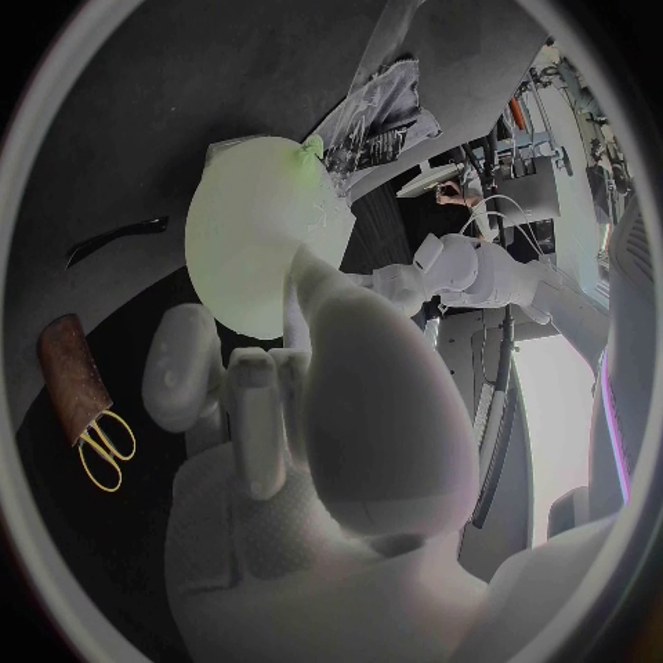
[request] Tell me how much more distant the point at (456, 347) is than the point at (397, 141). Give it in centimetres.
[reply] about 146.3 centimeters
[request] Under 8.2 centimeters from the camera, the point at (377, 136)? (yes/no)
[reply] no
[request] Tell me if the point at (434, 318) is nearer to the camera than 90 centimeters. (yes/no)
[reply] no
